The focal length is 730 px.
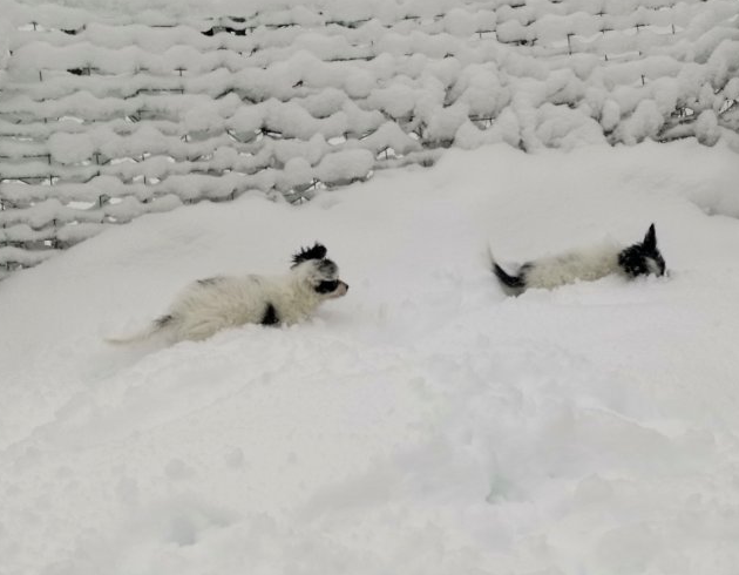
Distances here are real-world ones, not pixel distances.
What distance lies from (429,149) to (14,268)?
320 cm

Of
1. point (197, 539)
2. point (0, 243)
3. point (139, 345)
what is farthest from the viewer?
point (0, 243)

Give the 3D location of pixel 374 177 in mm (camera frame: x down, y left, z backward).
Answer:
(-857, -41, -5713)

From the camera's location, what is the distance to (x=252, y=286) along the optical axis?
4.30 metres

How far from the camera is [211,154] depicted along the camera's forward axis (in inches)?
212

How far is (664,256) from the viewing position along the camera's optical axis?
17.0ft

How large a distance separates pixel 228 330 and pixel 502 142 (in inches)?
114

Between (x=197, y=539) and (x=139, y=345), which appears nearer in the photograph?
(x=197, y=539)

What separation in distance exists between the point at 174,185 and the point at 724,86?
4.65 meters

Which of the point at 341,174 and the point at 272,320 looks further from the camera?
the point at 341,174

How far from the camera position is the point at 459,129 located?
229 inches

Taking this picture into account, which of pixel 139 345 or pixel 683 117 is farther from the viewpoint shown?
pixel 683 117

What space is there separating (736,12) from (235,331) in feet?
17.2

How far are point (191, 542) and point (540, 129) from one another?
4.62 m

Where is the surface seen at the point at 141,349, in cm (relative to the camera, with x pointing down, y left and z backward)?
(34, 128, -407)

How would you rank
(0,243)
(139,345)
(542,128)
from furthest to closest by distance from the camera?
(542,128) → (0,243) → (139,345)

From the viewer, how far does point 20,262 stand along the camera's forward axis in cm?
495

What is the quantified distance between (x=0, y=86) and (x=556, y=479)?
4491 millimetres

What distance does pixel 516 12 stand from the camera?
6.10 metres

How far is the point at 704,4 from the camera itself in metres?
6.37

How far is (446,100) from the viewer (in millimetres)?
5887

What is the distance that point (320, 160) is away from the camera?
559cm

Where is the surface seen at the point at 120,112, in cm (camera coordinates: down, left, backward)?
(-125, 178, -520)
